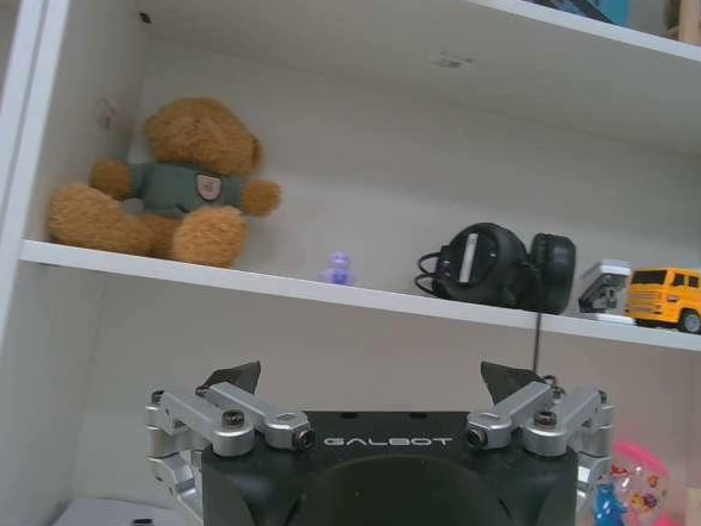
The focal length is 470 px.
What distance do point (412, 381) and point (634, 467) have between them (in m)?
0.348

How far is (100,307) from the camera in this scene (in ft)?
2.097

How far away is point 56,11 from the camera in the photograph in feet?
1.408

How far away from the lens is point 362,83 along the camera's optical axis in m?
0.722

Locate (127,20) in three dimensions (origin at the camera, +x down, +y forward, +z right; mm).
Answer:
(-305, 580, -280)

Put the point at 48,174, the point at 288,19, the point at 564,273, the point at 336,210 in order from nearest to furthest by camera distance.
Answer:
1. the point at 48,174
2. the point at 564,273
3. the point at 288,19
4. the point at 336,210

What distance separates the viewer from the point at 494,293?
0.519 m

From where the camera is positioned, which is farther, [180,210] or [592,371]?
[592,371]

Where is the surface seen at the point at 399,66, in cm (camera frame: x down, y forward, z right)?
(-27.8, 65.5, 6.9)

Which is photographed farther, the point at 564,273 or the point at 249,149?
the point at 249,149

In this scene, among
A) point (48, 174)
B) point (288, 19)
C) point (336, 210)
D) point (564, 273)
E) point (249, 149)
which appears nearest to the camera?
point (48, 174)

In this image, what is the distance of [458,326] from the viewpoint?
28.66 inches

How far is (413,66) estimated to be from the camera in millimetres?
650

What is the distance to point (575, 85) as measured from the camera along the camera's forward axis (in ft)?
2.119

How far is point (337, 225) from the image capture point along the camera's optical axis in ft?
2.315

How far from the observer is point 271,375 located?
2.217 ft

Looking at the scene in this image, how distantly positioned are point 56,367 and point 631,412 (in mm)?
849

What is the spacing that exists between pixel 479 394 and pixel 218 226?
1.595ft

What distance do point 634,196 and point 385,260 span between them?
45.7 cm

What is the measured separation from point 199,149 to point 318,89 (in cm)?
23.1

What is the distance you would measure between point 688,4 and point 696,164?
0.290 meters

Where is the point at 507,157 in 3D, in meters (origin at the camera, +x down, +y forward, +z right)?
(-0.172, 0.760, 0.257)

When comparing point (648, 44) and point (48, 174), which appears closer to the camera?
point (48, 174)
